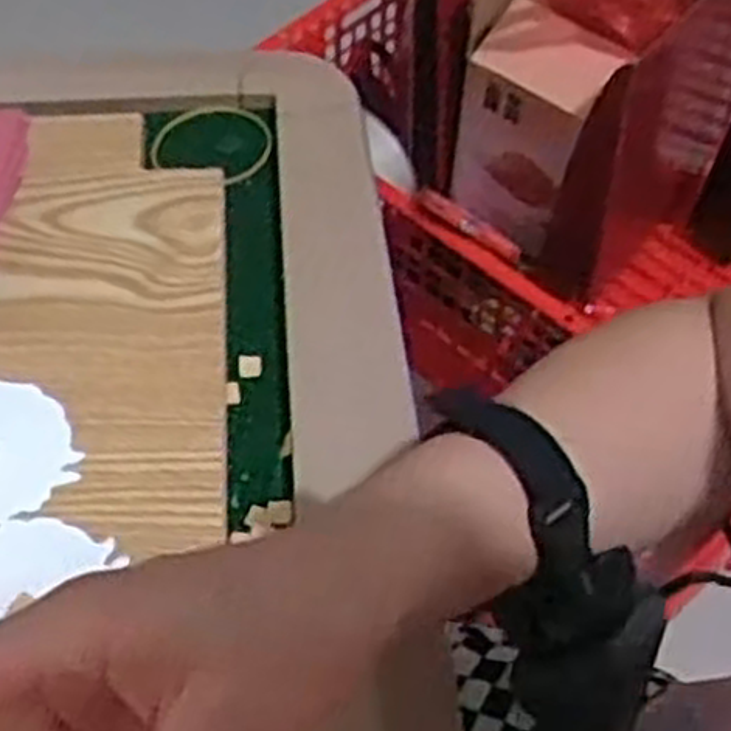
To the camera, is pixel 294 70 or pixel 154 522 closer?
pixel 154 522

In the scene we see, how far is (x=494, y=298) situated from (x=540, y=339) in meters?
0.041

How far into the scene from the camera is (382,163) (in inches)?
32.69

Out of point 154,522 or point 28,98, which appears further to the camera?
point 28,98

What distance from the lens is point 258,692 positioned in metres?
0.282

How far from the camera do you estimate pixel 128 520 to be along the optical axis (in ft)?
1.546

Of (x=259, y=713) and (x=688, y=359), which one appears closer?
(x=259, y=713)

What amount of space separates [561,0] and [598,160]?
0.338 feet

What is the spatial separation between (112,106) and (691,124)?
1.687ft

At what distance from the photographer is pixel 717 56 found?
86.9cm

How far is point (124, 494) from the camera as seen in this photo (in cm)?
47.8

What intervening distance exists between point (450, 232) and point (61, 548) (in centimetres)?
36.8

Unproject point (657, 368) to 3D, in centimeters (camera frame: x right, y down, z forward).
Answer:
(9.6, 0.1, 39.4)

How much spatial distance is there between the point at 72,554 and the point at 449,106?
469mm

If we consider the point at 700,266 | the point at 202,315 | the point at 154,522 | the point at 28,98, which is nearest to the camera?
the point at 154,522

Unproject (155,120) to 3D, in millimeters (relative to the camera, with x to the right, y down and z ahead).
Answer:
(-111, -130, 613)

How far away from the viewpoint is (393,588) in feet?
0.980

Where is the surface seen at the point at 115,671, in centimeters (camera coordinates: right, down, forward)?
(-5.8, 7.1, 27.7)

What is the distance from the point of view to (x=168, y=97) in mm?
612

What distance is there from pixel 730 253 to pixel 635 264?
0.226 ft

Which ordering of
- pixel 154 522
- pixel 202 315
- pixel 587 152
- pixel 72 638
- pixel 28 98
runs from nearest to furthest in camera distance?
pixel 72 638
pixel 154 522
pixel 202 315
pixel 28 98
pixel 587 152

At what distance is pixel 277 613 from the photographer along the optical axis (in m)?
0.288

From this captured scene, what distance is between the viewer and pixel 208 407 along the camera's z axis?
50.2 cm
